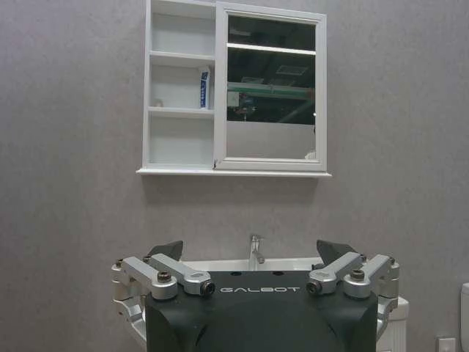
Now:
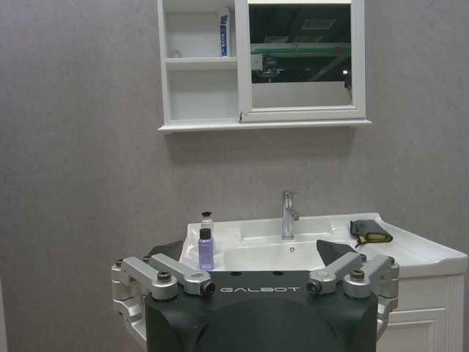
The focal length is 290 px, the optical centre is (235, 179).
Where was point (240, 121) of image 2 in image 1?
[214, 168]
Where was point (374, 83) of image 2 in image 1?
[335, 140]
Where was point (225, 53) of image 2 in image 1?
[204, 105]
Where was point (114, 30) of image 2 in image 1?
[101, 76]
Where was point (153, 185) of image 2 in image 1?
[126, 223]
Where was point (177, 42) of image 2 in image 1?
[160, 90]
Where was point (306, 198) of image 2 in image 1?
[272, 241]
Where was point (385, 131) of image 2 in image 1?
[344, 183]
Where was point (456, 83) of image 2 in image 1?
[403, 145]
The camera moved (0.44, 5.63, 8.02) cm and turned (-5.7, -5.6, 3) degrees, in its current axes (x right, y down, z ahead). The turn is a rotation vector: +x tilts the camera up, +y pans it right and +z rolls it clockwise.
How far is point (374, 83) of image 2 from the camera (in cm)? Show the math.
Match in image 1: (335, 140)
Lens distortion: small
Corrected for the turn = (335, 140) rotated by (5.7, 5.6, -3) degrees = (367, 102)
Shift in y = 102 - 83 = 19 px
Pixels from centre = 102 - 179 = -77 px
Depth = (focal length · move down - pixels from centre · move ahead) / shift = (290 · 5.63 - (-77) · 8.02) / 19 = (1632.7 - (-617.54)) / 19 = 2250.24 / 19 = 118.4 cm
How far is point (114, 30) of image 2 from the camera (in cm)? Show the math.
Match in image 1: (101, 76)
Lens distortion: small
Corrected for the turn = (101, 76) rotated by (5.7, 5.6, -3) degrees = (124, 54)
Shift in y = 54 - 30 = 24 px
Pixels from centre = 54 - 179 = -125 px
Depth = (focal length · move down - pixels from centre · move ahead) / shift = (290 · 5.63 - (-125) · 8.02) / 24 = (1632.7 - (-1002.5)) / 24 = 2635.2 / 24 = 109.8 cm
